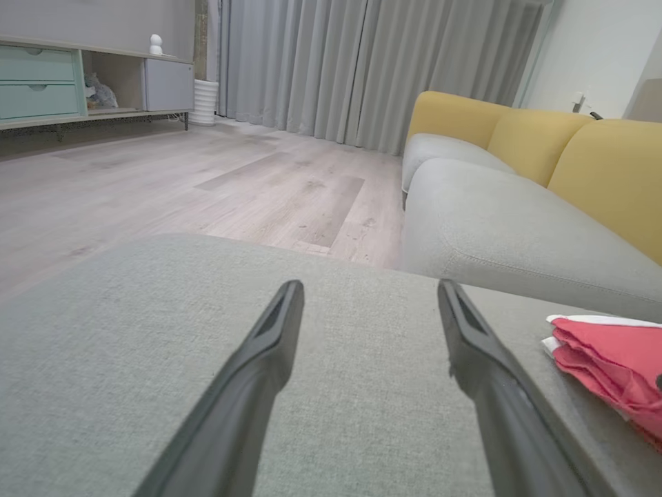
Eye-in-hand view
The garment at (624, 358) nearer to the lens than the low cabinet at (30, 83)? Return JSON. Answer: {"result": true}
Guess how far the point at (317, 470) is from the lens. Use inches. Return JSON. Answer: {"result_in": 7}
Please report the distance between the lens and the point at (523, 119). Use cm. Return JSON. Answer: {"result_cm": 190}
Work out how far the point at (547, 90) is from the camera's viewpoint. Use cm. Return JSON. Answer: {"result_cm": 234}
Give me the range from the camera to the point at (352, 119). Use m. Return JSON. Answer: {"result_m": 3.44}
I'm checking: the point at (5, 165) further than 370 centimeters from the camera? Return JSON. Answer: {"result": false}
